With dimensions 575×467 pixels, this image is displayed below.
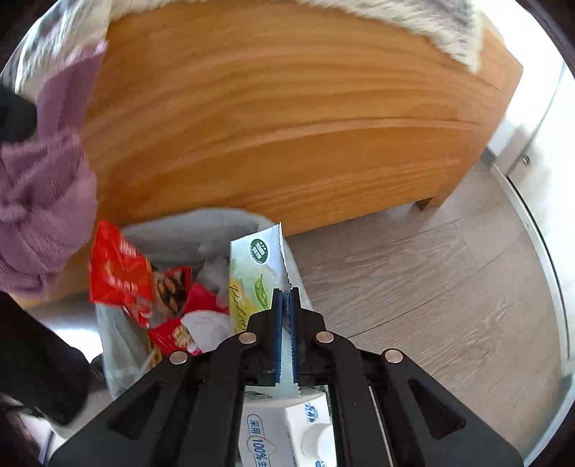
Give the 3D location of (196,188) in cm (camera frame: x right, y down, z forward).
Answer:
(-9.1, -5.1, 20.8)

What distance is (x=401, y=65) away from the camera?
13.3 cm

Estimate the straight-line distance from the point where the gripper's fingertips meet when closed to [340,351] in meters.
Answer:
0.063

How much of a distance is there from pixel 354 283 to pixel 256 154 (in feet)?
0.947

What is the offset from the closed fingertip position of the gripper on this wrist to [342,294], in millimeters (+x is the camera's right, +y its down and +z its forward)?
(98, 62, 245)

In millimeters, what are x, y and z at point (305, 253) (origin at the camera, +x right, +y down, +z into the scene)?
(36, 28, 412)

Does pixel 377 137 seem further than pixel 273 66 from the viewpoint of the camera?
Yes

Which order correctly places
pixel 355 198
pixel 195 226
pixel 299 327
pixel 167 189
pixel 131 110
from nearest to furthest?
pixel 299 327, pixel 131 110, pixel 167 189, pixel 195 226, pixel 355 198

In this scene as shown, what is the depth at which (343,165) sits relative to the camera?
9.73 inches

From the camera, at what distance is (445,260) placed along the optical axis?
396 millimetres

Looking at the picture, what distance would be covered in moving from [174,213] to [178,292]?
96 mm

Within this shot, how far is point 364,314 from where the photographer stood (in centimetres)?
35.5

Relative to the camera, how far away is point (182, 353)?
0.214 ft

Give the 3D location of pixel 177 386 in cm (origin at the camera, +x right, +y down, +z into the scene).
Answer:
(-3.3, 4.5, 5.0)

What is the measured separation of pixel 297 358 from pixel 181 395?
43 millimetres

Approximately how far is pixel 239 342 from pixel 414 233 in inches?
18.34

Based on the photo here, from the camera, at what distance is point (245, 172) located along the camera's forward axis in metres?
0.214

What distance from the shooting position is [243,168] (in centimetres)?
20.8

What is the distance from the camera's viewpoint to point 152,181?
0.179m

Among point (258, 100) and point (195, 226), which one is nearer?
point (258, 100)

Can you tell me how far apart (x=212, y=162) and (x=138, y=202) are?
0.304ft

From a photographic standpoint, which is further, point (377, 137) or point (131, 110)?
point (377, 137)

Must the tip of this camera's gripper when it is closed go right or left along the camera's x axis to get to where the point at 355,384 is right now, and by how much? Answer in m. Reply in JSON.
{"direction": "right", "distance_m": 0.020}

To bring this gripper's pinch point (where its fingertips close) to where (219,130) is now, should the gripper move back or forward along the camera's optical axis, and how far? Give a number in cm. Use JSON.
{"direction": "forward", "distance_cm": 3.1}

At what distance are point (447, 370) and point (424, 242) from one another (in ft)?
0.922

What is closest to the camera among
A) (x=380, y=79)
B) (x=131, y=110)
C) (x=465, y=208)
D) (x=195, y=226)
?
(x=131, y=110)

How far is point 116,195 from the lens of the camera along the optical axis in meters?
0.172
